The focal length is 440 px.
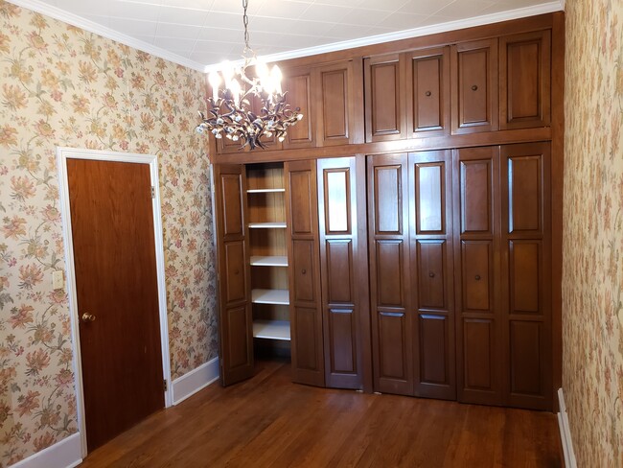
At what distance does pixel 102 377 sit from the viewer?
3.15 m

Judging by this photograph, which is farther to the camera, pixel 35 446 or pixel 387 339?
pixel 387 339

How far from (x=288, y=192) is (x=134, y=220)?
132 cm

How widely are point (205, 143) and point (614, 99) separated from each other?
138 inches

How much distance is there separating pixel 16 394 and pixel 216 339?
74.8 inches

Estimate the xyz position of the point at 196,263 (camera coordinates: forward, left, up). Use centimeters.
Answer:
(405, 107, -27)

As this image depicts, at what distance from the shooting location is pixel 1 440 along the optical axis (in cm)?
251

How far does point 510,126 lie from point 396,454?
2447mm

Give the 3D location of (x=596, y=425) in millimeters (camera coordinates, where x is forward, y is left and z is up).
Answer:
(1581, -1029, -690)

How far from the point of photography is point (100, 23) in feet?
10.1

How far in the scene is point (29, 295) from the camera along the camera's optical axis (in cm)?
267

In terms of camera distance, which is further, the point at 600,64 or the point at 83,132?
the point at 83,132

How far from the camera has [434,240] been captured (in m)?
3.51

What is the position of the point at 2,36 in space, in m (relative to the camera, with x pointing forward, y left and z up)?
(2.53, 1.78, 1.13)

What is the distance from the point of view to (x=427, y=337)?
3604mm

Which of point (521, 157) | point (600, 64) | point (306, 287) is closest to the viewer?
point (600, 64)

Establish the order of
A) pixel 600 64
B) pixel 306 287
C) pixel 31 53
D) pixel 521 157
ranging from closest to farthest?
1. pixel 600 64
2. pixel 31 53
3. pixel 521 157
4. pixel 306 287

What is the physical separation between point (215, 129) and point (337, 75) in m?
1.86

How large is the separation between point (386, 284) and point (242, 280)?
138 cm

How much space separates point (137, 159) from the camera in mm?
3441

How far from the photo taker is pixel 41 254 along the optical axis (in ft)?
9.02

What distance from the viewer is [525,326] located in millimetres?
3305
